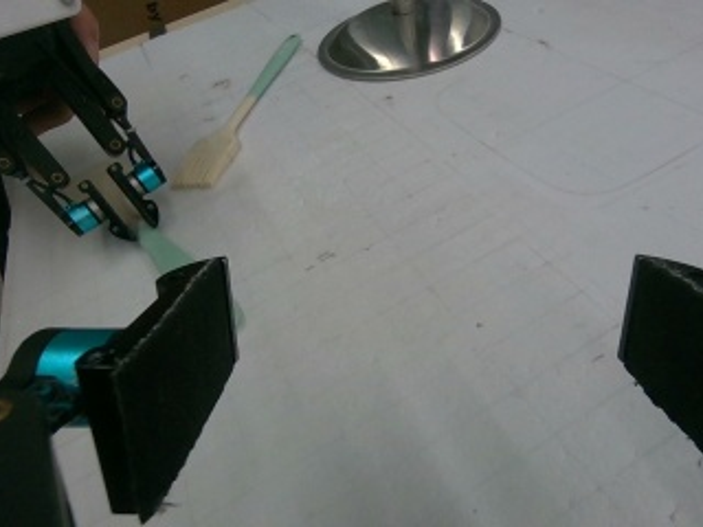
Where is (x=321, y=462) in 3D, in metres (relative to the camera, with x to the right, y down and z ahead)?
(-0.010, 0.069, 0.167)

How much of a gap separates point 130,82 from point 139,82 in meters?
0.01

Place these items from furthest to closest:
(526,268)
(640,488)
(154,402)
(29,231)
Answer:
(29,231) → (526,268) → (640,488) → (154,402)

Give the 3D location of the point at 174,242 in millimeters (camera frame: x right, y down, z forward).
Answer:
(-97, -12, 269)

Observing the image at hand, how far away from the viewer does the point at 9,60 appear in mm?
231

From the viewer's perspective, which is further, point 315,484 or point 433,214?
point 433,214

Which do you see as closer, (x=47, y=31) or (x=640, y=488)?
(x=640, y=488)

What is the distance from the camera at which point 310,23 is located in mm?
446

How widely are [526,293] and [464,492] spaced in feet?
0.27

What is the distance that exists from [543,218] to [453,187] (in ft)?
0.16

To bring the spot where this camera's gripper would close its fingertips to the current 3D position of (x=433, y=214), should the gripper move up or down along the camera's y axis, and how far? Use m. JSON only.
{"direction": "up", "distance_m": 0.031}

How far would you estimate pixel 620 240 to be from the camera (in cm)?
20.0

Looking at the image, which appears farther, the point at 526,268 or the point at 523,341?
the point at 526,268

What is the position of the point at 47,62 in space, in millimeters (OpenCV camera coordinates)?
(-150, -99, 243)

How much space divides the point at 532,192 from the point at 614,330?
0.280 feet

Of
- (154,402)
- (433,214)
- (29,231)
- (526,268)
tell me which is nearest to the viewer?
(154,402)

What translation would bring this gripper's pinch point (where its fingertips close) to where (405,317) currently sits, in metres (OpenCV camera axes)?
(0.008, 0.016, 0.088)

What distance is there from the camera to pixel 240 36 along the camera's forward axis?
46.4 cm

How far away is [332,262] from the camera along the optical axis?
0.23m

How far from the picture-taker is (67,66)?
0.820 ft

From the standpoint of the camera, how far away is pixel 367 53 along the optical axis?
362 mm

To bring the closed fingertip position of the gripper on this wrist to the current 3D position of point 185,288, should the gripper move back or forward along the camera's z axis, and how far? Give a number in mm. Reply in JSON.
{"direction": "back", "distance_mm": 28}

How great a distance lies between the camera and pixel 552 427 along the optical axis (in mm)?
155

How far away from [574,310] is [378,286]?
0.08 meters

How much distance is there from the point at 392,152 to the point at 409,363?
0.14 metres

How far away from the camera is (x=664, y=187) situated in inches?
8.44

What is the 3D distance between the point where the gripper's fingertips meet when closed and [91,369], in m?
0.07
